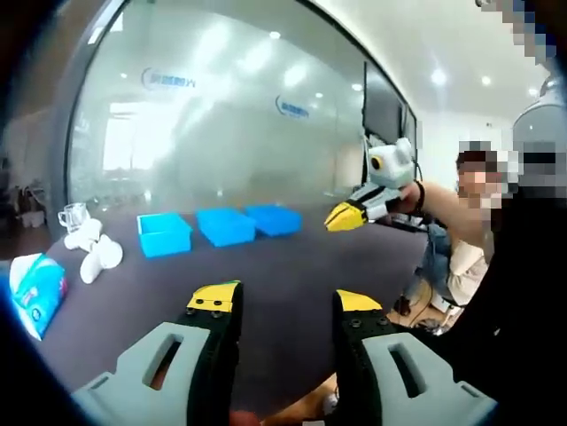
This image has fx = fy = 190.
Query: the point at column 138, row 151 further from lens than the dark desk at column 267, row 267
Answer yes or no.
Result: yes
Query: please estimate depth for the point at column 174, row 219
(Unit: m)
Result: 0.438 meters
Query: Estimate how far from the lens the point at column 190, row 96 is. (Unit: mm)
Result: 574 millimeters
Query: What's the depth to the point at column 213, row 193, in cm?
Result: 73.7 centimeters
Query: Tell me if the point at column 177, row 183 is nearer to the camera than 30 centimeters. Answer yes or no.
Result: no
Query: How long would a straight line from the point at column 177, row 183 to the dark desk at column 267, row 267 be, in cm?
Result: 52.1 centimeters
